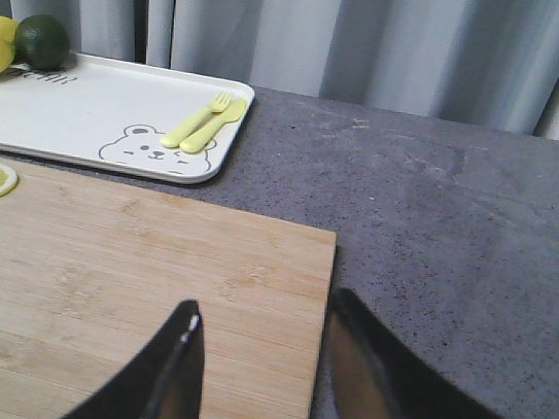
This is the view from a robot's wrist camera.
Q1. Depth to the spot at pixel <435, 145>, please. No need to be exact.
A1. About 640 mm

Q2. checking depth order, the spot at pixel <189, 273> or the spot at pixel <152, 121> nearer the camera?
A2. The spot at pixel <189, 273>

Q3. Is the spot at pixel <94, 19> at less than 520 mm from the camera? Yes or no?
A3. No

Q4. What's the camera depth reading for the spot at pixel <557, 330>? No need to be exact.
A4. About 392 mm

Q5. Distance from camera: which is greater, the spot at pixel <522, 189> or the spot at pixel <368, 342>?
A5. The spot at pixel <522, 189>

